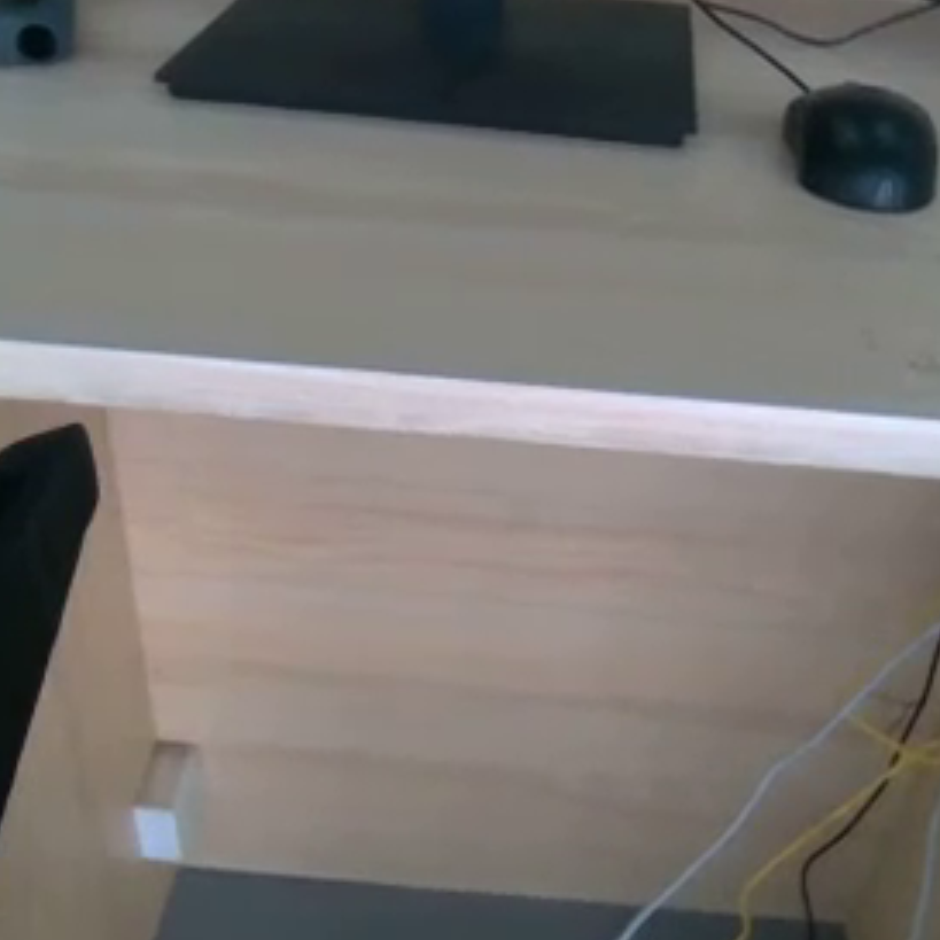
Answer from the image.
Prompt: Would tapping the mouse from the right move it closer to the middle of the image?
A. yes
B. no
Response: A

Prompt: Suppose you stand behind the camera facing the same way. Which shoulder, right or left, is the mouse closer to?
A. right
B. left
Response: A

